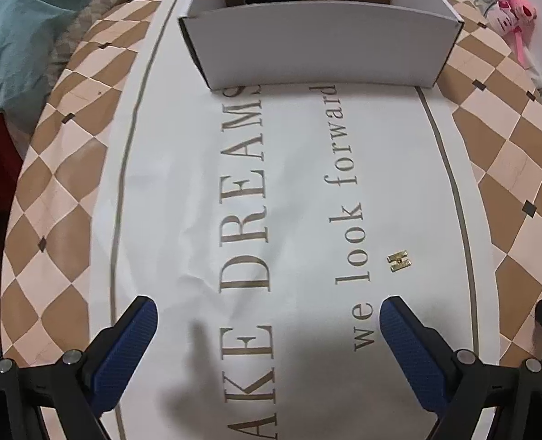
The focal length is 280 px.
Distance of the spot at (x=325, y=53) from the lens in millimeters? Answer in a sentence.
=> The spot at (x=325, y=53) sits about 159 mm away.
Give the range difference of the spot at (x=394, y=44) relative to the spot at (x=97, y=344). Measure in millimeters. Answer in a sentence.
=> That's about 72 mm.
Find the depth of the spot at (x=410, y=156). Measure in millimeters. Tell me briefly.
=> Roughly 164 mm.
At what distance from the camera does the spot at (x=204, y=374) appear in millimeters? Tell me briefly.
=> Roughly 136 mm from the viewpoint.
Give the 3D distance separating the spot at (x=97, y=344) and the spot at (x=301, y=77). Measure in millimeters. Tell me briefly.
=> Somewhere around 199 mm.
Taking 300 mm as the threshold, is the spot at (x=301, y=77) beyond it from the camera? (Y/N)
=> N.
How far away from the viewer does the spot at (x=127, y=224) sit in millimeters? Tell me briefly.
=> 168 mm or so.
Straight-line distance, the spot at (x=410, y=156) to the spot at (x=204, y=374) in millimeters? Tell me briefly.
=> About 185 mm.
